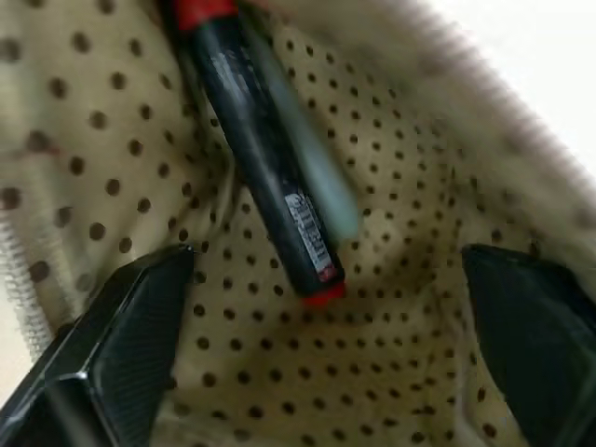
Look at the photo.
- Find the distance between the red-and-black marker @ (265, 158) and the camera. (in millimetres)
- Estimated at 110 mm.
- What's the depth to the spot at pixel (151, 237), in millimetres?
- 91 mm.
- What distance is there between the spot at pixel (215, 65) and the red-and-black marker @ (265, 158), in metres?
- Just about 0.030 m.
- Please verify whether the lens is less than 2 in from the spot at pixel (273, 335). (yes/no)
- no
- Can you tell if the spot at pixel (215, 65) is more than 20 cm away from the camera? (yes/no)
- no
